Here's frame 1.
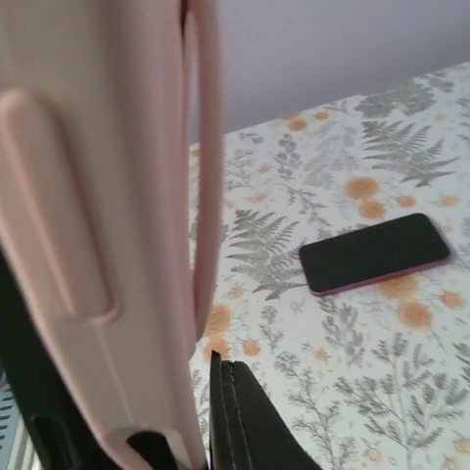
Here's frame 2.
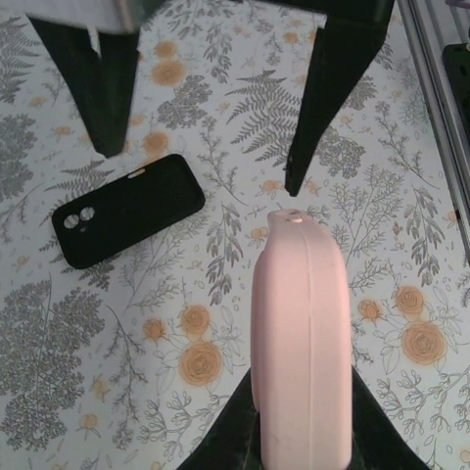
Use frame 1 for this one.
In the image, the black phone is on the right.
